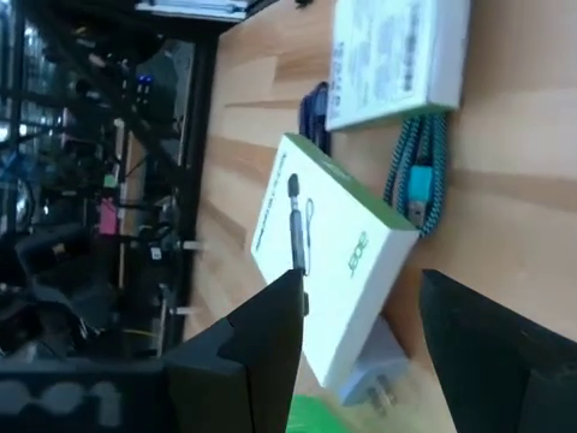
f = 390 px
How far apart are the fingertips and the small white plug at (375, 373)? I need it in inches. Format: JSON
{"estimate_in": 4.1}
